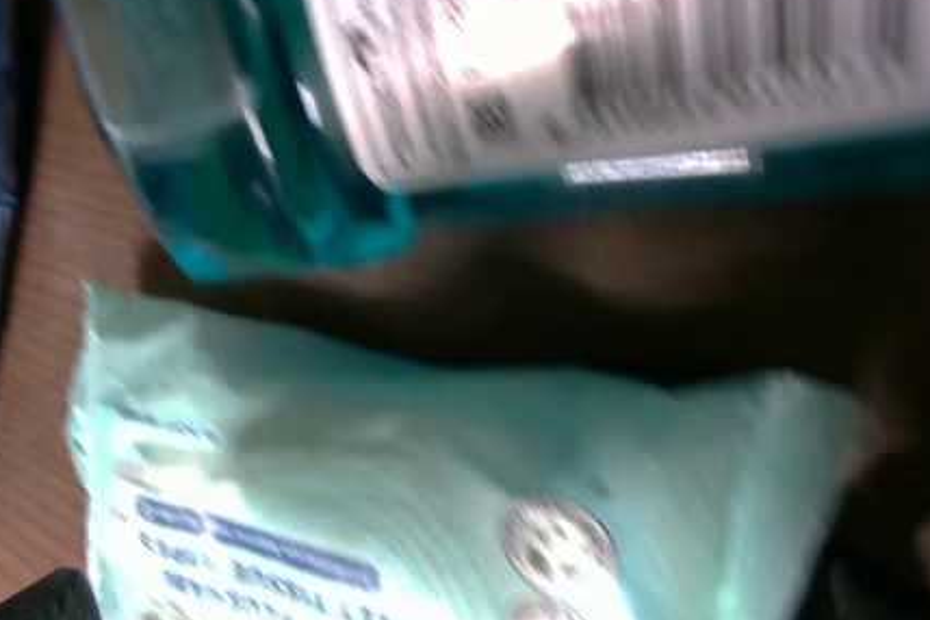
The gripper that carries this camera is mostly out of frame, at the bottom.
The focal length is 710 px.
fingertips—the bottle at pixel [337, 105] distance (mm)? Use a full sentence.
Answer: From the end effector fingertips to the bottle at pixel [337, 105] it is 65 mm.
